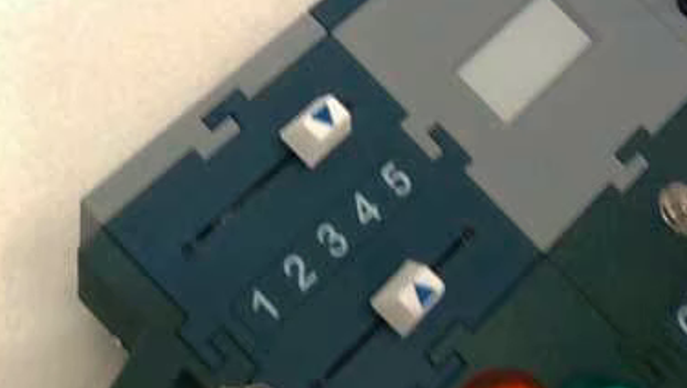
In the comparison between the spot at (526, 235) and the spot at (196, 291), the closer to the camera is the spot at (196, 291).
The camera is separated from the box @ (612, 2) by 0.309m.
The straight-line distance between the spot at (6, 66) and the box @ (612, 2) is 0.233m.
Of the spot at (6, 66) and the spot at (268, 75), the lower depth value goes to the spot at (268, 75).
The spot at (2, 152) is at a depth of 0.309m.
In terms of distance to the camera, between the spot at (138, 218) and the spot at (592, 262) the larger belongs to the spot at (592, 262).
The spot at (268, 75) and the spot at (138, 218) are 0.064m apart.
